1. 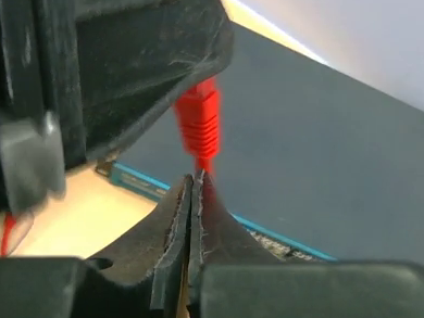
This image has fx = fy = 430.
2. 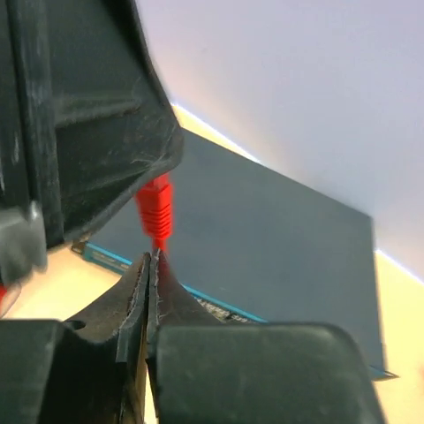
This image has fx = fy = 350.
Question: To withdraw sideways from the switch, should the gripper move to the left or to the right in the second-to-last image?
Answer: Left

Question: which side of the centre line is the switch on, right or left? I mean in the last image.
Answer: Right

